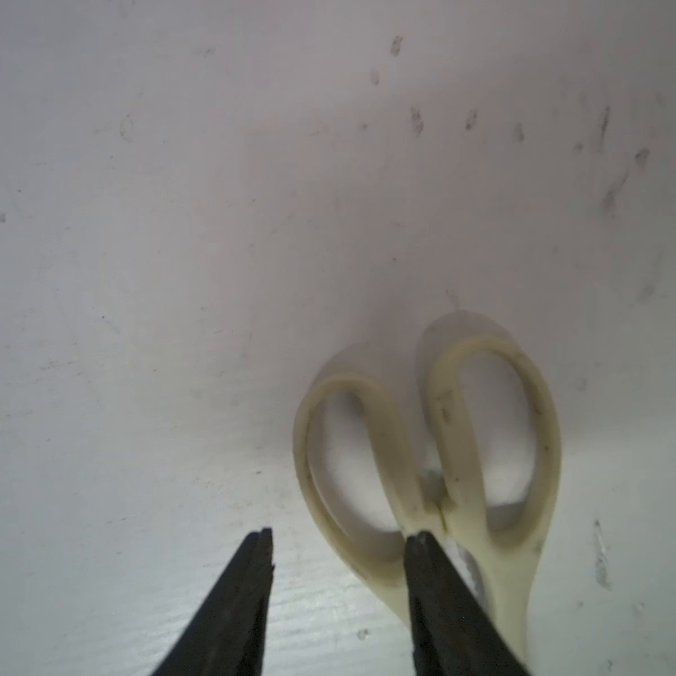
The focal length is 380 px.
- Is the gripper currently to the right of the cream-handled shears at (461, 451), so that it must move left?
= Nope.
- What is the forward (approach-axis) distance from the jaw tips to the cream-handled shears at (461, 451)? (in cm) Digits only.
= 2.6
